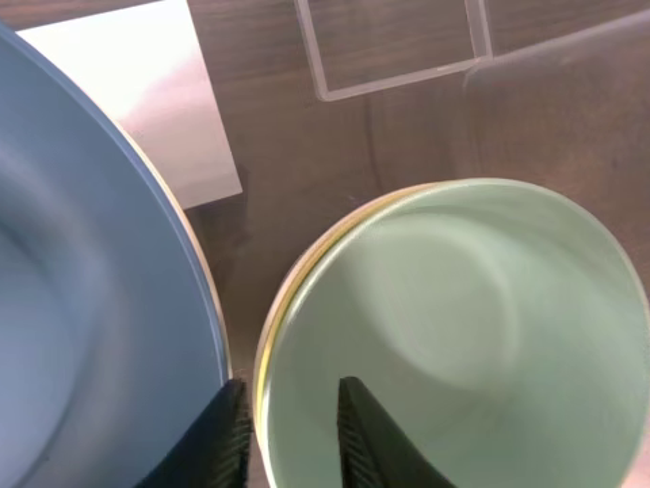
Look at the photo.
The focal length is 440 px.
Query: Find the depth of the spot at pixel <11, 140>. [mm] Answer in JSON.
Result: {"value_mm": 104}
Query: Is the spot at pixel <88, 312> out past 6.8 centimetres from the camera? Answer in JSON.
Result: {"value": true}
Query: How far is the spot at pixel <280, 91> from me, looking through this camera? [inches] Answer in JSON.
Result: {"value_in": 6.5}
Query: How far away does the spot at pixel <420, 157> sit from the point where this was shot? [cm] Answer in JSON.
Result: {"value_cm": 18.4}
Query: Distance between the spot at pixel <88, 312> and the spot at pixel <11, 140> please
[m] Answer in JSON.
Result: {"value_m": 0.052}
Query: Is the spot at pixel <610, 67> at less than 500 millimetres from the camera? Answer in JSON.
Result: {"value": true}
